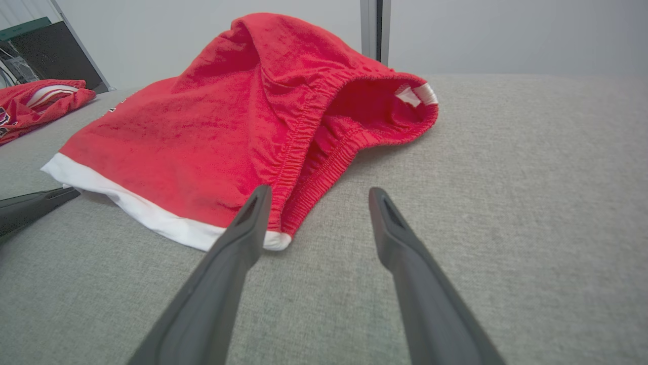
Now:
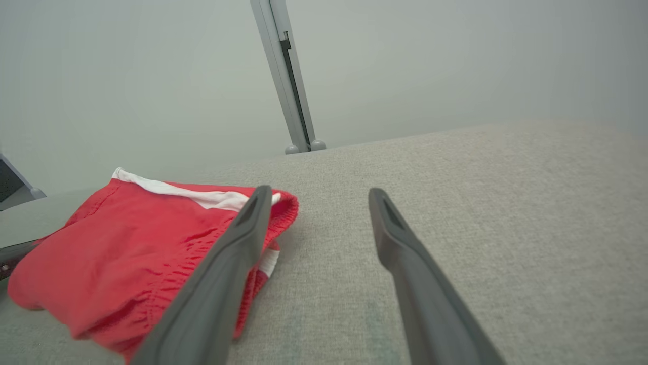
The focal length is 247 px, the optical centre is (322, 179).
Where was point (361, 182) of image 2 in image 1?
[466, 98]
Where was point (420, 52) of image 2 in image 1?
out of view
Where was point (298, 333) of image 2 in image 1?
[421, 193]
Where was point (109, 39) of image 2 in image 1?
out of view
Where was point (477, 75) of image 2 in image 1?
[587, 28]
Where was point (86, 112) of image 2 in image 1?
[169, 14]
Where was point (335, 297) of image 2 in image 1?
[453, 174]
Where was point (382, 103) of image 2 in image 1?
[471, 43]
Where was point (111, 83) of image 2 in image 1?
out of view
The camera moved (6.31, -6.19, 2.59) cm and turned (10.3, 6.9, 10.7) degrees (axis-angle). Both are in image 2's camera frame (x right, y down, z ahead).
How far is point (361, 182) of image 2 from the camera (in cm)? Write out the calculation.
Same point in image 1: (466, 98)
Lens distortion: small
Corrected for the turn = (466, 98) rotated by (-10.3, -6.9, -10.7) degrees = (412, 128)
Disparity in y = 128 - 182 = -54 px
Pixels from centre = 128 - 179 = -51 px
Depth = (focal length * move down - pixels from centre * move ahead) / disparity = (247 * (-6.19) - (-51) * 2.59) / (-54) = (-1528.93 - (-132.09)) / (-54) = -1396.84 / (-54) = 25.9 cm
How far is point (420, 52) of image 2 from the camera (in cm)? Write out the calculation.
Same point in image 1: out of view, so can't triangulate
Estimated depth ≈ 50.8 cm
